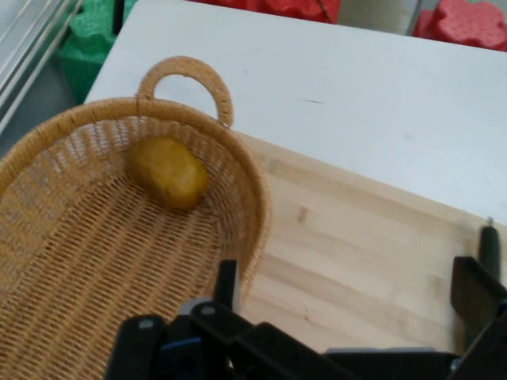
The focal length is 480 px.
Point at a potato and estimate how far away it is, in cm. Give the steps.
Pixel: (168, 172)
Endpoints: (139, 141), (199, 201)
Size in the image = sqrt((199 - 139)**2 + (201 - 141)**2) = 85 px
Actual size ~ 9.1 cm
Distance from the camera = focal length * actual size / size in the image = 480 * 9.1 / 85 = 51.4 cm
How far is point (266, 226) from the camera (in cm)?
43.2
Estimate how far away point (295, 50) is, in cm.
70.8
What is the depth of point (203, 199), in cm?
52.2
